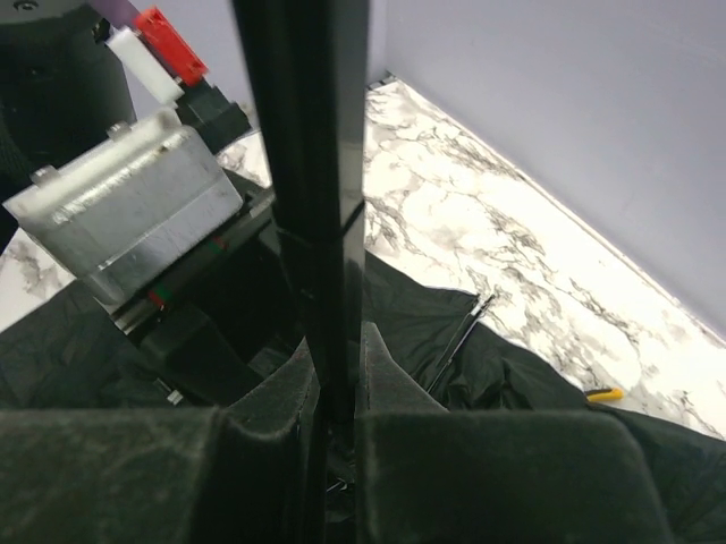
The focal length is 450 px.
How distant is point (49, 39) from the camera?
0.14 metres

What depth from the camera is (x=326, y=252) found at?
0.06 m

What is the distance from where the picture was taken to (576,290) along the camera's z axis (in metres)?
0.52

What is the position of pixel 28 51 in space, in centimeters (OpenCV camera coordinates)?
(-10.6, -7.0, 13.9)

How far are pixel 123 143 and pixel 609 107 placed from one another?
527 millimetres

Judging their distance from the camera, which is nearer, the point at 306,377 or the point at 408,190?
the point at 306,377

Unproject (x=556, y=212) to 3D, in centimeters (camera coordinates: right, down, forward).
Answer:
(25.7, -8.4, 60.0)

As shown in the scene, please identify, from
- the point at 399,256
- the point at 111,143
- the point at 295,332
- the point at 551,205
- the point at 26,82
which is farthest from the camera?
the point at 551,205

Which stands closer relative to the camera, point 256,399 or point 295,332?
point 256,399

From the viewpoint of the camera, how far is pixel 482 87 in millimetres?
654

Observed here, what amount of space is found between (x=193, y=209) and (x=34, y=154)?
3.92 inches

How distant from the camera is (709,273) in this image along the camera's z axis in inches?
18.72

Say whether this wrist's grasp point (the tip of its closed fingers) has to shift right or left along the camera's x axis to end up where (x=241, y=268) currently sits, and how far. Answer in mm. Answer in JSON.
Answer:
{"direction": "left", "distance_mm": 41}

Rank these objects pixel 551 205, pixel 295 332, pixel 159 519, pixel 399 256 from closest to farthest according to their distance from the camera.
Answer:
pixel 159 519
pixel 295 332
pixel 399 256
pixel 551 205

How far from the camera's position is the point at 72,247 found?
0.10m

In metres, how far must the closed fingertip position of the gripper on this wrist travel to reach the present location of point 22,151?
0.14

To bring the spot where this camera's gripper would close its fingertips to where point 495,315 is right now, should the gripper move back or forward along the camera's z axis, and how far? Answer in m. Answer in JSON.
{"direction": "forward", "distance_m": 0.359}

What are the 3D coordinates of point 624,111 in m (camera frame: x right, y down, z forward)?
(0.280, -0.176, 0.477)

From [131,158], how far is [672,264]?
1.894 ft

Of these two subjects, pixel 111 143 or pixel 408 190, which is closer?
pixel 111 143

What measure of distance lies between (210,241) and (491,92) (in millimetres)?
593

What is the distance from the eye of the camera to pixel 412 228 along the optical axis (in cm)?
59.1

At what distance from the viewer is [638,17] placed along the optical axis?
42.2cm

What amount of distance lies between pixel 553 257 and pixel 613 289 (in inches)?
3.03

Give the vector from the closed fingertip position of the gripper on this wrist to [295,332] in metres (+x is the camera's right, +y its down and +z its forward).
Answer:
(-0.028, 0.009, 0.067)

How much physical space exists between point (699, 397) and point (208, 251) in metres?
0.50

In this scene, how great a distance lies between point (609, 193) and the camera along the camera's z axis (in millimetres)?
543
